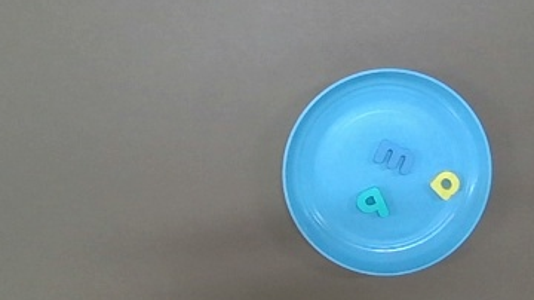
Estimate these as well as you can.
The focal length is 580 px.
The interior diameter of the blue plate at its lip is 18.5 cm.
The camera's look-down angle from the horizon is 83°.
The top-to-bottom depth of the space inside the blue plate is 2.0 cm.
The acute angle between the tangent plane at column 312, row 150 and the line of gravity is 68°.
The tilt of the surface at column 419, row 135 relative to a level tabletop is 2°.
